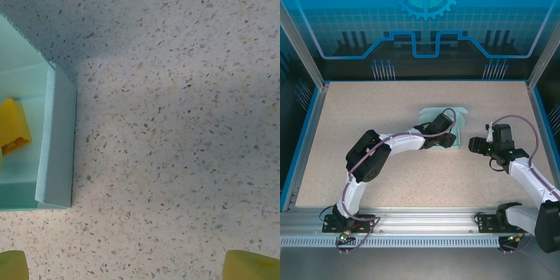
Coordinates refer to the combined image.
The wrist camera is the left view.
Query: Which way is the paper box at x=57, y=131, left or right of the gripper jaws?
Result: left
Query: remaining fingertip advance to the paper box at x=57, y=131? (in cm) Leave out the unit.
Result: 11.4
